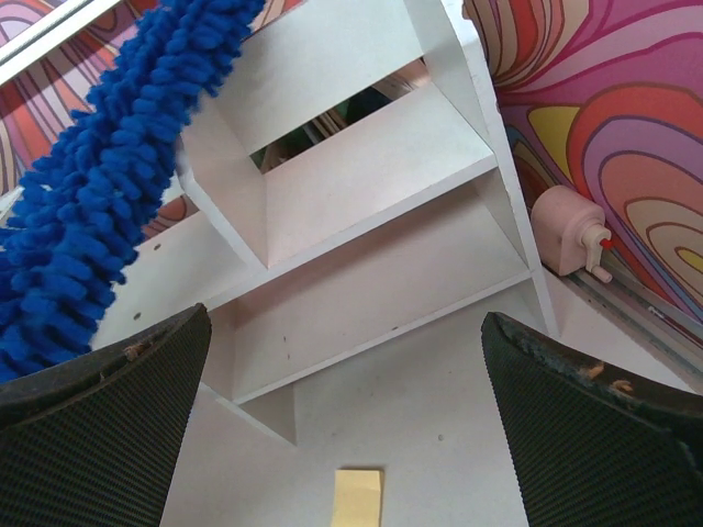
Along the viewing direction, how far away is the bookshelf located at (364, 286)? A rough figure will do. ~45 centimeters
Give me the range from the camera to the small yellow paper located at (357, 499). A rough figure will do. ~43 centimeters
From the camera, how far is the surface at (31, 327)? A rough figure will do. ~20 centimeters
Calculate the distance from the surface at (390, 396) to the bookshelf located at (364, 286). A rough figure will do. ~14 centimeters
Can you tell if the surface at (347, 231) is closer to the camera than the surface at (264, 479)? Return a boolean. True
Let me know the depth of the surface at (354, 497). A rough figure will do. ~43 centimeters
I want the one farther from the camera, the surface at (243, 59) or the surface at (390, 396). The surface at (390, 396)
